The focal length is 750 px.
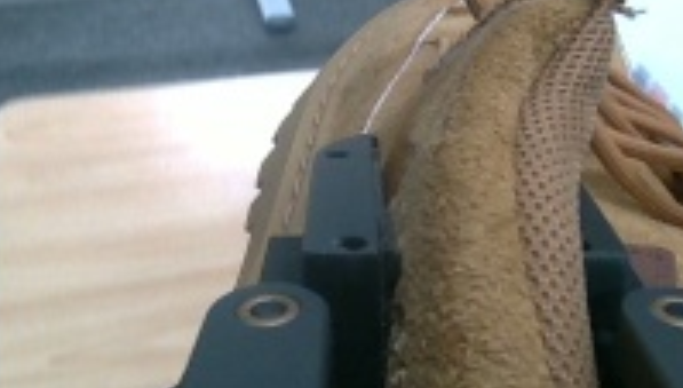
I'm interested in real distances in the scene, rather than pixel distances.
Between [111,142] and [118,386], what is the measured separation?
17.2cm

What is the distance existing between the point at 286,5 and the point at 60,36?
0.467m

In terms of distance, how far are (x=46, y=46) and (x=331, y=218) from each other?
1.549m

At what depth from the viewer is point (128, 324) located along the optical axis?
0.398 metres

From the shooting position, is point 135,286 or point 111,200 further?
point 111,200

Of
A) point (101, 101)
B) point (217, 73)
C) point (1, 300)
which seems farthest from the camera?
point (217, 73)

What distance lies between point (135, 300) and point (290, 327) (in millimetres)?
355

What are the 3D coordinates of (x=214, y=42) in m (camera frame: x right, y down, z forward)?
(-0.261, -0.314, 1.576)

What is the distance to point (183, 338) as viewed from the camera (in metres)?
0.396

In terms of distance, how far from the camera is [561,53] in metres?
0.102

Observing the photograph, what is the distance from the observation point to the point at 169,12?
162.5 cm

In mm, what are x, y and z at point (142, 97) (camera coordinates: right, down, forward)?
(-134, -65, 515)

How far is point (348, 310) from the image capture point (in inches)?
3.25

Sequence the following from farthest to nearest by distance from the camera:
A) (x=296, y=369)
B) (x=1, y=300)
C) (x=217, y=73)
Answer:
(x=217, y=73), (x=1, y=300), (x=296, y=369)

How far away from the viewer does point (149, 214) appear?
0.450 meters

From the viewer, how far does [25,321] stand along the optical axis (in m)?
0.394

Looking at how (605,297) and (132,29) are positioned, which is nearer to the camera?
(605,297)

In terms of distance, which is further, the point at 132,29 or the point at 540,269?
the point at 132,29

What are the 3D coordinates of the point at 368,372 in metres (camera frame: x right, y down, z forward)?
(0.003, 0.020, 0.082)

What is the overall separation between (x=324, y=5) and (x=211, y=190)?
132.8 centimetres

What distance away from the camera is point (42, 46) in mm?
1499

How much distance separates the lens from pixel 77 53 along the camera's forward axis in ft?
4.929
